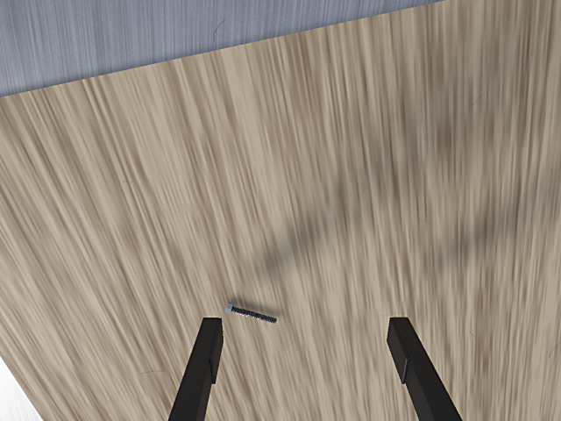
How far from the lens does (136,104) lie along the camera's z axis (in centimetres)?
14.4

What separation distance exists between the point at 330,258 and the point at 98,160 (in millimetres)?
109

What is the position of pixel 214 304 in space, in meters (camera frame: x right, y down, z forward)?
(-0.033, 0.046, 0.183)

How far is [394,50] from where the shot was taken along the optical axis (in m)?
0.140

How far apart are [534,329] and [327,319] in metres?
0.113

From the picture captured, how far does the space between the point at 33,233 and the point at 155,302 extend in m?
0.061

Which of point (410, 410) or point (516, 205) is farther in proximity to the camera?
point (410, 410)

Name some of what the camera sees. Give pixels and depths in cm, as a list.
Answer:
- bolt [249,313]: 18.2 cm

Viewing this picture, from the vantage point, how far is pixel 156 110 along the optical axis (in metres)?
0.145

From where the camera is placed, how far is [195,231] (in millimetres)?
166

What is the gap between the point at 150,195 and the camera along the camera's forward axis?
0.521 ft

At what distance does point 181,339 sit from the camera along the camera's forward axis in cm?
19.1

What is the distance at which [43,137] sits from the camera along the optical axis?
14.7 centimetres

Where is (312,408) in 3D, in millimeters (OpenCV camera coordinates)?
(19, 115, 215)

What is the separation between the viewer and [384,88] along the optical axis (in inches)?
5.73

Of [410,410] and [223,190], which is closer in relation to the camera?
[223,190]

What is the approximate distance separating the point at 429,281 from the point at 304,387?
91mm
